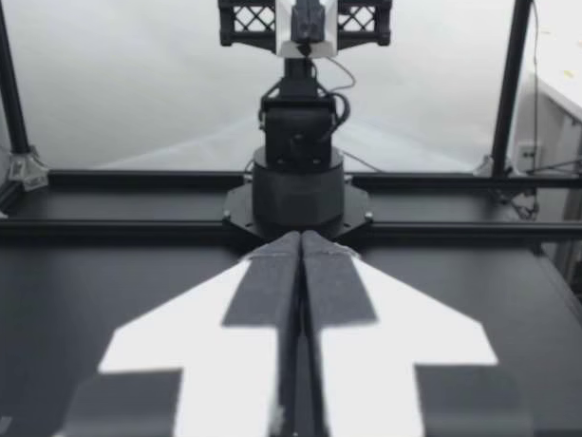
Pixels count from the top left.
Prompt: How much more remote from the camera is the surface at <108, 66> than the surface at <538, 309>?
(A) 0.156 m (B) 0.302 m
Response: B

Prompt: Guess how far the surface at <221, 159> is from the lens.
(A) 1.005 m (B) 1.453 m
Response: A

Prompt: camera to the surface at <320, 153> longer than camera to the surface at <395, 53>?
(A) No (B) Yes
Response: A

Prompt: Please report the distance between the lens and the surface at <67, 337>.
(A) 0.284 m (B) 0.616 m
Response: B

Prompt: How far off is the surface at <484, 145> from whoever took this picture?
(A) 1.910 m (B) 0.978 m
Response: B

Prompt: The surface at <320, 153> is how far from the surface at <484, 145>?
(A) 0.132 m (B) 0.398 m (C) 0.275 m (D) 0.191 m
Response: B

